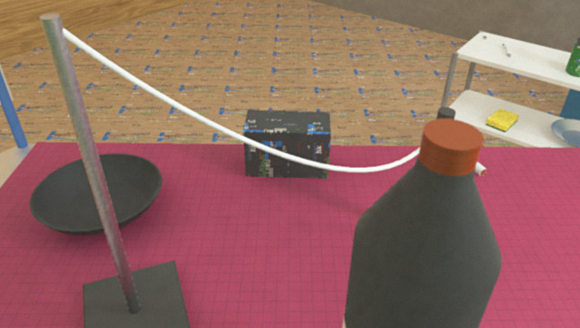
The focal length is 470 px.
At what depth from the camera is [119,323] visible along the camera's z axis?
0.490 meters

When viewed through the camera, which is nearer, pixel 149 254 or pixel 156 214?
pixel 149 254

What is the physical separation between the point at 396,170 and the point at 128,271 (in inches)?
16.80

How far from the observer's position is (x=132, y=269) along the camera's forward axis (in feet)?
1.856

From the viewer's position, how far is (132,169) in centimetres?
68.7

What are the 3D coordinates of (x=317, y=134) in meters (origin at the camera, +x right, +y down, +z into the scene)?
(0.039, -0.042, 0.661)

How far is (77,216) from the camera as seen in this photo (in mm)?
634

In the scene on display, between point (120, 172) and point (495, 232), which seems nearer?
point (495, 232)

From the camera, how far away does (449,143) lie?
0.227 metres

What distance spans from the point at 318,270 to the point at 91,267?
27.0cm

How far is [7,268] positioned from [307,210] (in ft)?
1.207

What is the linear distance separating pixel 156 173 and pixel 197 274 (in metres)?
0.171

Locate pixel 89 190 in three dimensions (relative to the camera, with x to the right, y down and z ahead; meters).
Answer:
(-0.280, 0.037, 0.673)

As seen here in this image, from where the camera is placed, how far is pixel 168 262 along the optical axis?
55.5 cm

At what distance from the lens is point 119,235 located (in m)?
0.438

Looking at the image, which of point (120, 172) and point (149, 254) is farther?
point (120, 172)

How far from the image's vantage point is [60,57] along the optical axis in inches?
13.01

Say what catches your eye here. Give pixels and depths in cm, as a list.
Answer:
- bowl (76, 200): 65.8 cm
- bottle (422, 260): 24.4 cm
- box (289, 140): 66.8 cm
